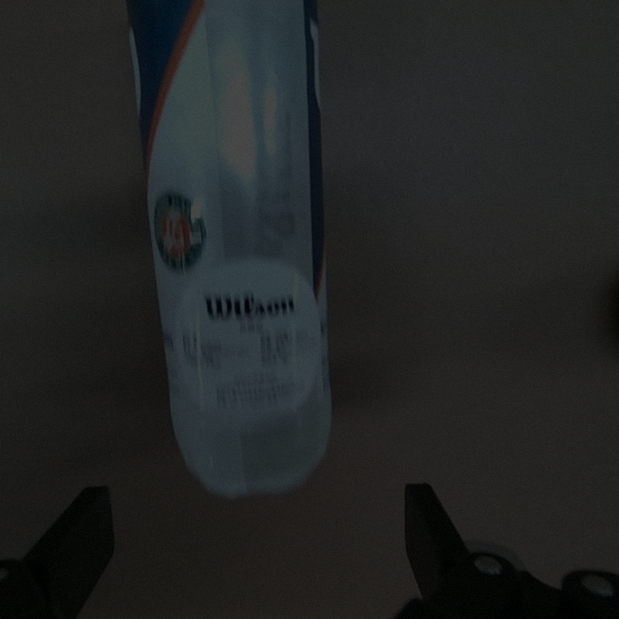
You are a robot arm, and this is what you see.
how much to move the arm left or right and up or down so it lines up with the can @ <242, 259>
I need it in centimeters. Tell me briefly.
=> Shift it 0.7 cm left and 7.6 cm up.
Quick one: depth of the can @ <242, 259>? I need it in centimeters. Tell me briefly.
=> I'd estimate 18.6 cm.
